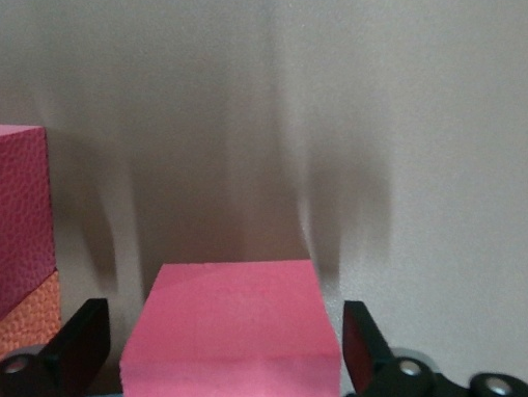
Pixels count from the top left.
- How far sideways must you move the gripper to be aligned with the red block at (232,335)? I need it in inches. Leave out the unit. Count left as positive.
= -0.2
